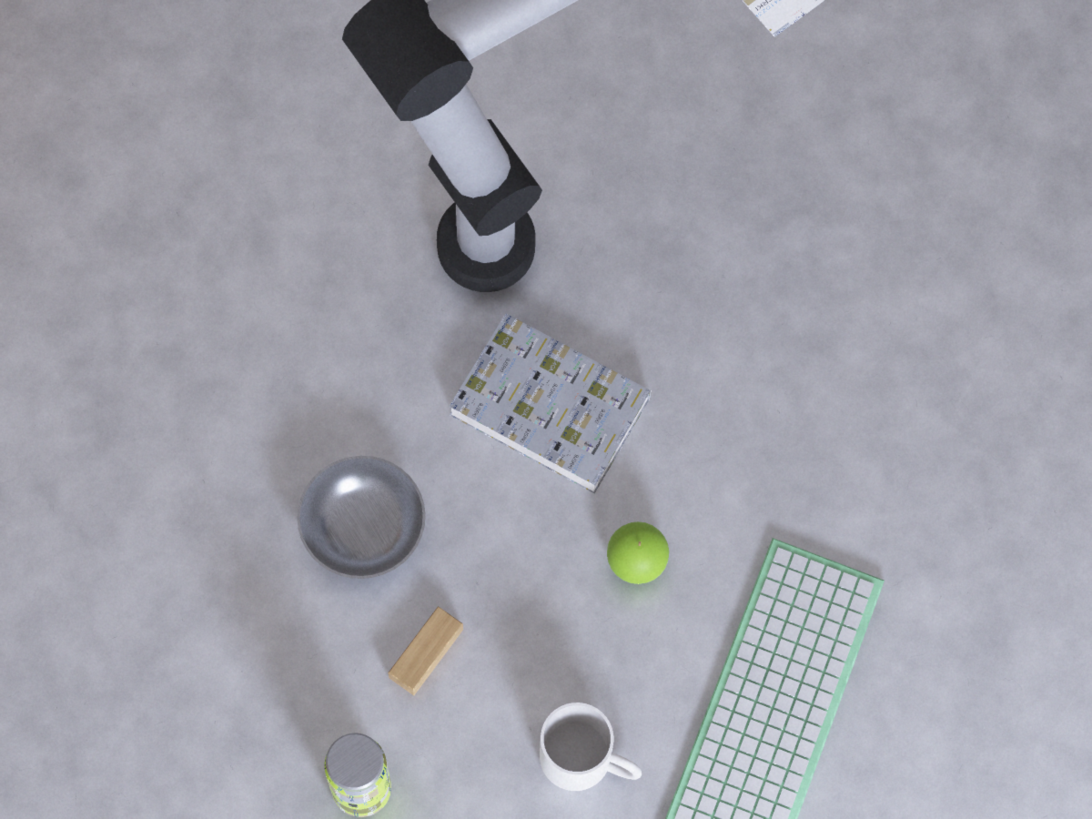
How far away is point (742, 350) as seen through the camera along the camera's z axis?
3.071 metres

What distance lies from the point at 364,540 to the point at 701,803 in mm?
464

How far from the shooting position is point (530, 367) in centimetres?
302.8

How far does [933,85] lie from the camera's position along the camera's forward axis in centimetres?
317.9

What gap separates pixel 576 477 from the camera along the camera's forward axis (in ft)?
9.846

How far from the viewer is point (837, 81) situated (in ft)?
10.428

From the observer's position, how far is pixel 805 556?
2981mm

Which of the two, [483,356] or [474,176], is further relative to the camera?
[483,356]

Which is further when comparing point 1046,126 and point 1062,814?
point 1046,126

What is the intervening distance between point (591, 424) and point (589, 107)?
0.397 m

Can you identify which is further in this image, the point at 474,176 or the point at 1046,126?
the point at 1046,126

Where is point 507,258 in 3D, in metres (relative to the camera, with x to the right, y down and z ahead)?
(-0.043, -0.169, 3.064)

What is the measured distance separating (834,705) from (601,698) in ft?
0.822

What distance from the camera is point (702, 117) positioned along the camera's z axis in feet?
10.371

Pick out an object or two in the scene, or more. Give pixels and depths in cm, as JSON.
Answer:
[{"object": "bowl", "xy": [361, 517], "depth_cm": 299.8}, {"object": "block", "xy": [426, 651], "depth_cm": 292.7}]

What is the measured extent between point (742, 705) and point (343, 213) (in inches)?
28.46

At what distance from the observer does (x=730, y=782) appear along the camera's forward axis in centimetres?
289.8

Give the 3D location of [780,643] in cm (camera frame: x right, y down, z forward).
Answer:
(25.2, 25.2, 294.7)
